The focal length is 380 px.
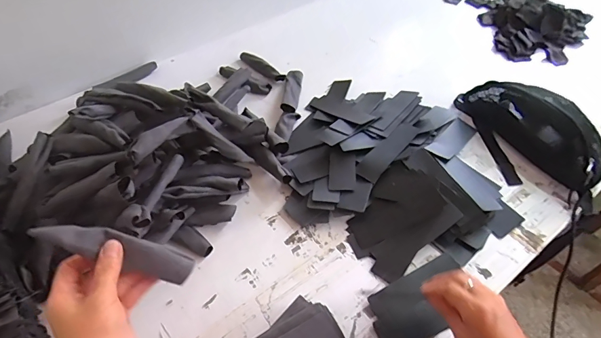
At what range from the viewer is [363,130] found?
0.722 meters

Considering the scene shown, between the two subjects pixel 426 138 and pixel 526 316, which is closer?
pixel 426 138

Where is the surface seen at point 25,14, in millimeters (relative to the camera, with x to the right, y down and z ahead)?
(-630, -353, 865)

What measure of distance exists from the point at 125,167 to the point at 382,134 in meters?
0.446

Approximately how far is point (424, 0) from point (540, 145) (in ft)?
2.016

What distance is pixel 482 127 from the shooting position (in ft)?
2.483

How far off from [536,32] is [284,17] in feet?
2.213

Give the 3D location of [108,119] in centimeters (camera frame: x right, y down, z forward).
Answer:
(-31.4, -8.0, 61.7)

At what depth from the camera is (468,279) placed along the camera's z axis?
17.23 inches

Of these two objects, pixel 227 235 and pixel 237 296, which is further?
pixel 227 235

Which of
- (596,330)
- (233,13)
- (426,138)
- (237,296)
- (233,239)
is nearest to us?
(237,296)

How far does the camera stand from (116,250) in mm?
369

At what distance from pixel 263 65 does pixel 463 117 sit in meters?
0.459

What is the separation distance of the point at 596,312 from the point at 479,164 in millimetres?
1005

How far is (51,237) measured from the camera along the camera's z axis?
35.1 centimetres

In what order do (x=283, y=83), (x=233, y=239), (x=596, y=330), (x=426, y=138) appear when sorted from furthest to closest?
(x=596, y=330)
(x=283, y=83)
(x=426, y=138)
(x=233, y=239)

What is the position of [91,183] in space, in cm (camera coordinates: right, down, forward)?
(-29.1, 2.0, 52.8)

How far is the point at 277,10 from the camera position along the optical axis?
1.137 meters

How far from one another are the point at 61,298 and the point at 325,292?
33.5cm

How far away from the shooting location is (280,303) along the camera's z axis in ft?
1.784

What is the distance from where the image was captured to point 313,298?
0.542 meters

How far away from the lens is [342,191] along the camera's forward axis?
2.116 feet

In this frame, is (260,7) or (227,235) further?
(260,7)
